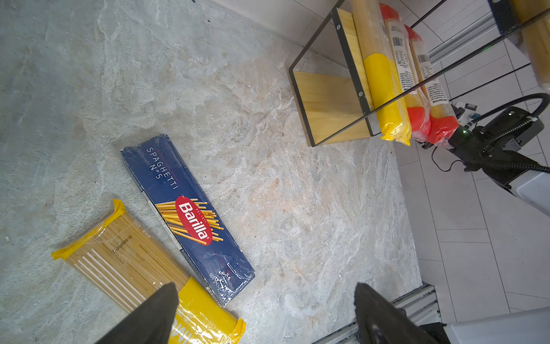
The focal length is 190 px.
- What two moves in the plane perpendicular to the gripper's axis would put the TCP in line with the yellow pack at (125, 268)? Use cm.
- left 19.1 cm, down 12.8 cm
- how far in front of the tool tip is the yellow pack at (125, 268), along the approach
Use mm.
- roughly 117 mm
